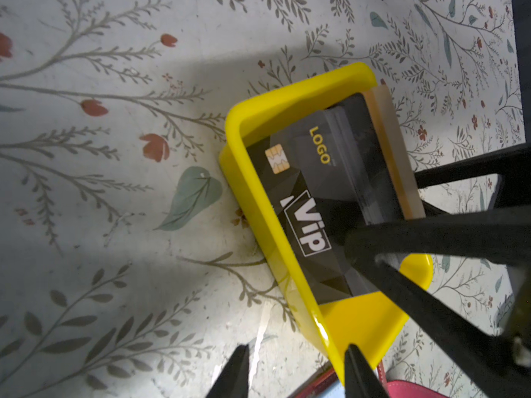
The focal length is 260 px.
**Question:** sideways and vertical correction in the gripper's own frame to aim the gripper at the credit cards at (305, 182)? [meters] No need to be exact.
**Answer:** You'd move 0.01 meters right and 0.05 meters up.

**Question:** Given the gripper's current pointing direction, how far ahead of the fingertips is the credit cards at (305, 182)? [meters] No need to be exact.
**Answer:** Close to 0.05 meters.

